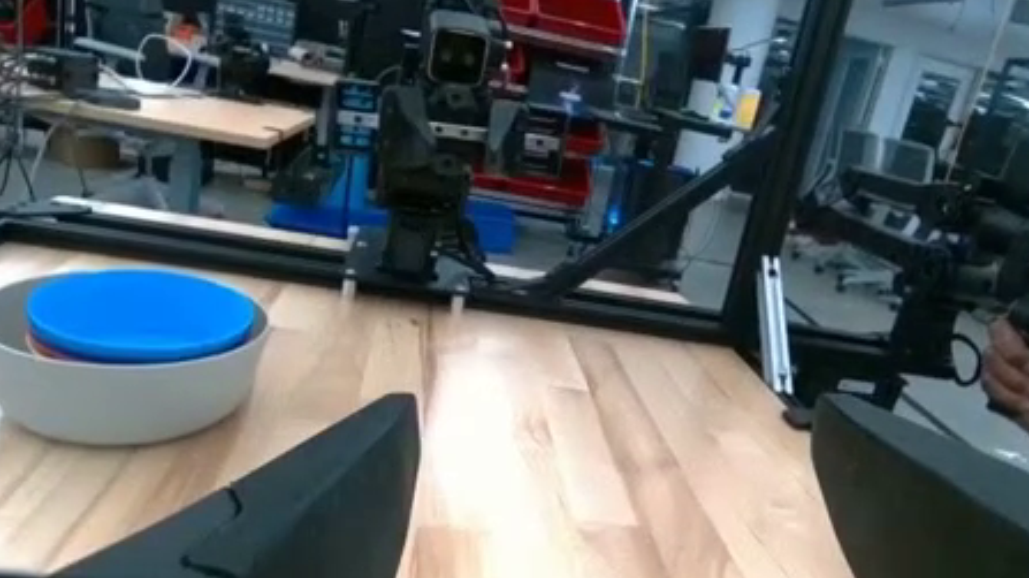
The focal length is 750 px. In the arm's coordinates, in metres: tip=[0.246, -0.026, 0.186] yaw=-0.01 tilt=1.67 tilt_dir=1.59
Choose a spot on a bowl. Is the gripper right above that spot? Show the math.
Bowl: pixel (104, 404)
Going straight down, the gripper lands: below the picture
Error right in the picture ~ -0.225 m
Error up in the picture ~ 0.268 m
Picture right, in the arm's axes = (cos(yaw), sin(yaw)) = (cos(-0.01), sin(-0.01)) = (1.000, -0.010)
Picture up, in the arm's axes = (-sin(yaw), cos(yaw)) = (0.010, 1.000)
Move = error right * picture right + error up * picture up = -0.225 * (1.000, -0.010) + 0.268 * (0.010, 1.000) = (-0.222, 0.270) m
Target = tip + move = (0.246, -0.026) + (-0.222, 0.270) = (0.024, 0.244) m
Distance to move = sqrt((-0.222)**2 + 0.270**2) = 0.350 m
Lined up (within 0.02 m)? 0.350 >= 0.02, so no
